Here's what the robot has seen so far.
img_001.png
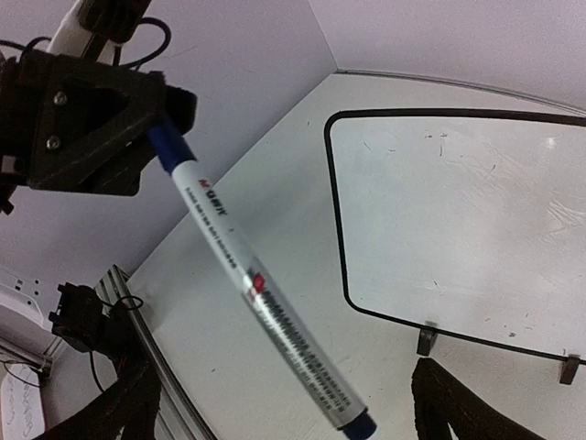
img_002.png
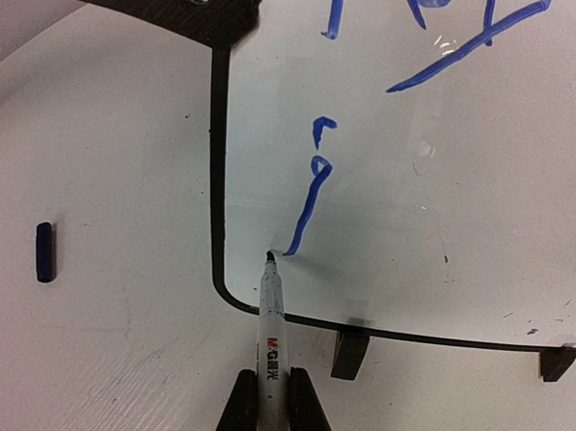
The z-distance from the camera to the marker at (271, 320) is 10.7 centimetres.
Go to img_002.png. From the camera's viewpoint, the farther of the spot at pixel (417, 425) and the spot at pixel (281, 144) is the spot at pixel (417, 425).
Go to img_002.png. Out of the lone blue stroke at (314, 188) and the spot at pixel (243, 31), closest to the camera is the spot at pixel (243, 31).
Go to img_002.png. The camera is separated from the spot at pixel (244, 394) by 7.9 centimetres.
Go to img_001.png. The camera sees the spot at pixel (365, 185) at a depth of 26.3 centimetres.
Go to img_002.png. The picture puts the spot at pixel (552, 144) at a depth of 9.7 centimetres.
